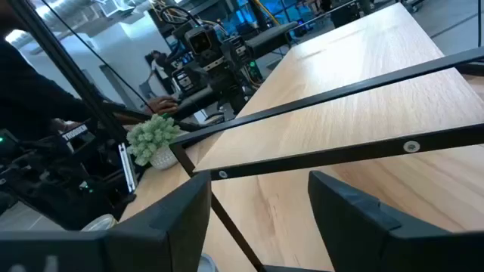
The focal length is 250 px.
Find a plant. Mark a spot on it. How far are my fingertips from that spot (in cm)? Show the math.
Where the fingertips would meet: pixel (264, 179), depth ~ 10.9 cm
Plant: pixel (152, 135), depth ~ 62.9 cm
Forward = object depth - fingertip depth = 62.9 - 10.9 = 52.0 cm
Right of the fingertips ~ -23.6 cm
Down from the fingertips ~ -2.5 cm
Straight-line distance = sqrt(forward**2 + right**2 + down**2) = sqrt(52.0**2 + (-23.6)**2 + (-2.5)**2) = 57.2 cm
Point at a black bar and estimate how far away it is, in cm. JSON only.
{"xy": [463, 136], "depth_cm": 11.8}
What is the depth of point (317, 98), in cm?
13.9
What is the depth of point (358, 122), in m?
0.163
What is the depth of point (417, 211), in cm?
24.9
